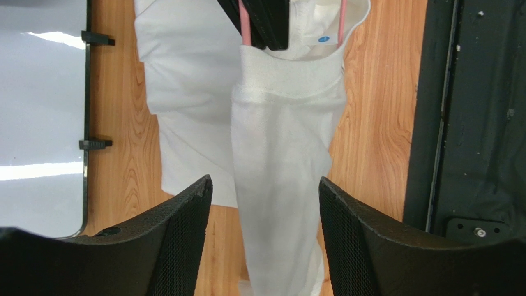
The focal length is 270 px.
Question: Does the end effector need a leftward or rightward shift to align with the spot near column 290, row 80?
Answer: right

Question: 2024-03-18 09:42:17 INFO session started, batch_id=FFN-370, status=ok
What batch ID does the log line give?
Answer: The batch ID in the log line is FFN-370.

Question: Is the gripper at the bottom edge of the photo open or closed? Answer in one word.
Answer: Open

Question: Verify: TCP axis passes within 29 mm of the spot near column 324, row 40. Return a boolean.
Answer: false

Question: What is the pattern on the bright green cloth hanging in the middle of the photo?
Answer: The cloth in the middle is plain white, not bright green, and shows no clear pattern.

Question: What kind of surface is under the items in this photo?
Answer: The items are on a light brown wooden surface.

